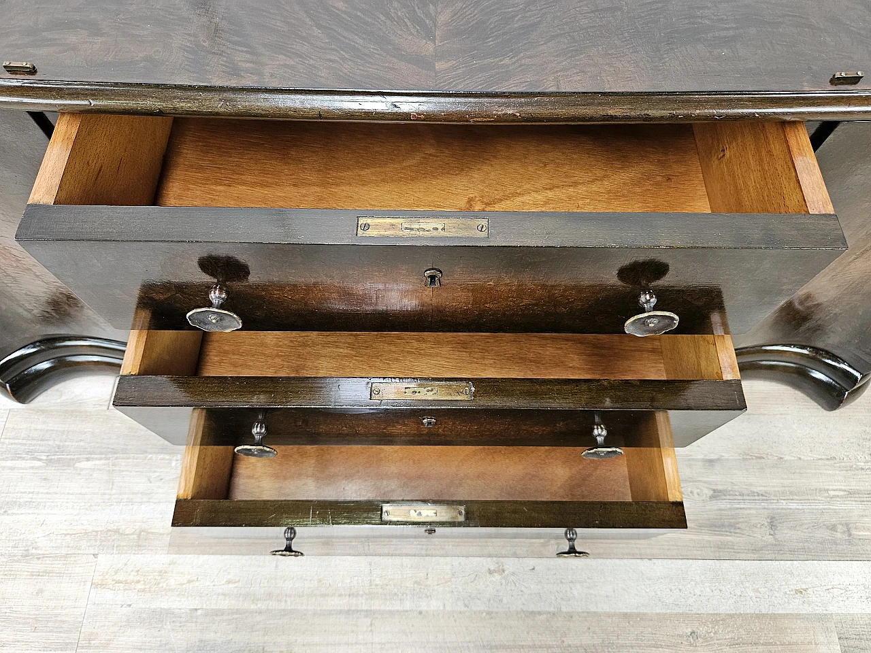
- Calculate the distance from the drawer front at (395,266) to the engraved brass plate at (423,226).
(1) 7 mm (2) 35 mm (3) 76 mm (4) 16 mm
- 2
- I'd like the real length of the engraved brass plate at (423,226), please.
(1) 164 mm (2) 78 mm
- 2
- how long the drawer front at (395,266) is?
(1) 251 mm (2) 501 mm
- 2
